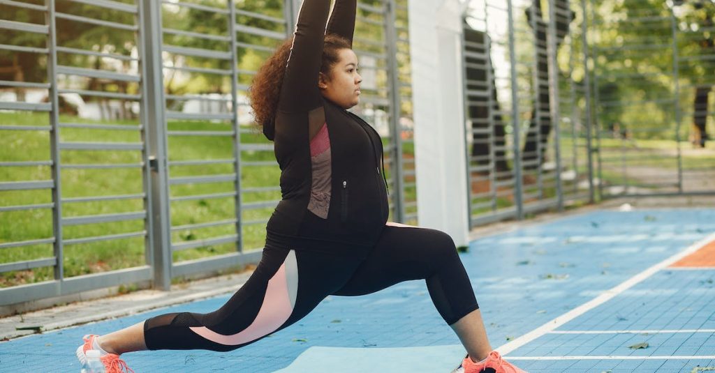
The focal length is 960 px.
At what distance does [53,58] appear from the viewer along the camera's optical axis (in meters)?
7.81

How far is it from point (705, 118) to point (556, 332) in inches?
1173

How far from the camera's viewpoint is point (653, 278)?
27.9ft

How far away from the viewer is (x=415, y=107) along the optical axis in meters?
11.0

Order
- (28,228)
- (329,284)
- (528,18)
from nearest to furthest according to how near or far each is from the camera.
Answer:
(329,284)
(28,228)
(528,18)

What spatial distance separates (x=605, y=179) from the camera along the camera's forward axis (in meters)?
24.2

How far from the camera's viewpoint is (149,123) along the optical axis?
8734 millimetres

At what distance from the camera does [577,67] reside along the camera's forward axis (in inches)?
1694

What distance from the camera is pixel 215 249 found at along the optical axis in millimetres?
11680

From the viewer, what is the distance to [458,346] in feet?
19.1

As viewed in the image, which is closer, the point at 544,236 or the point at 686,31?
the point at 544,236

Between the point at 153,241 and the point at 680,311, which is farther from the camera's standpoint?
the point at 153,241

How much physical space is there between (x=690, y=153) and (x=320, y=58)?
29.7m

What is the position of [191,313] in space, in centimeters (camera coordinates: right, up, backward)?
(-73, -56, -420)

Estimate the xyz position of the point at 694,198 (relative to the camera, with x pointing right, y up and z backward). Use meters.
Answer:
(6.69, -0.24, -19.06)

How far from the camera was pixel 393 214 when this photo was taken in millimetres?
12969

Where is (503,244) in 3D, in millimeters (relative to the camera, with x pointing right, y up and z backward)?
(1854, -738, -12227)

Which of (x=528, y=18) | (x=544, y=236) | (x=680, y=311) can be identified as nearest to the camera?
(x=680, y=311)

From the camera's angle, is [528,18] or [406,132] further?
[528,18]

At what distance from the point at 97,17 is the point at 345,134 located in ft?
51.3

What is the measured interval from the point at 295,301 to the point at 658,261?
21.5ft

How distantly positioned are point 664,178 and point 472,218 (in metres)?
6.16

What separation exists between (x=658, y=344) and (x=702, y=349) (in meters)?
0.32
